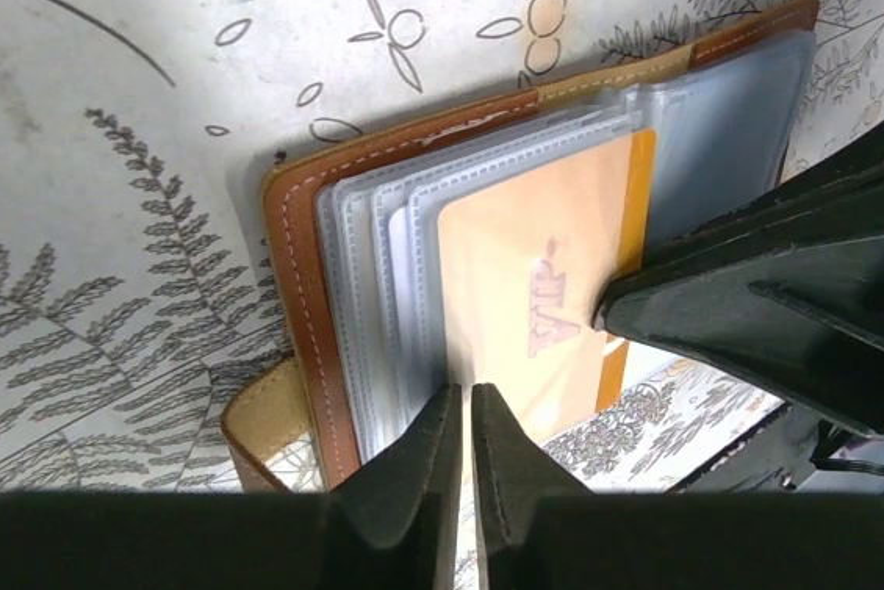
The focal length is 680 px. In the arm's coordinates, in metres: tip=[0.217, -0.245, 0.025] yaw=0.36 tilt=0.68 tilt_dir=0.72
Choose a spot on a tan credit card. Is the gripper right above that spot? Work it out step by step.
Tan credit card: at (540, 237)
Where the gripper would land: (457, 378)
Offset right in the image ≈ 0.023 m
Offset up in the image ≈ 0.029 m
Image right, in the arm's axes = (cos(yaw), sin(yaw)) = (cos(0.36), sin(0.36)) = (0.936, 0.352)
Image up, in the arm's axes = (-sin(yaw), cos(yaw)) = (-0.352, 0.936)
Move = offset right × image right + offset up × image up = 0.023 × (0.936, 0.352) + 0.029 × (-0.352, 0.936) = (0.011, 0.035) m
Goal = tip + move = (0.217, -0.245) + (0.011, 0.035) = (0.228, -0.210) m
Length of the move = √(0.011² + 0.035²) = 0.037 m
Lined up (within 0.02 m)? 0.037 ≥ 0.02, so no
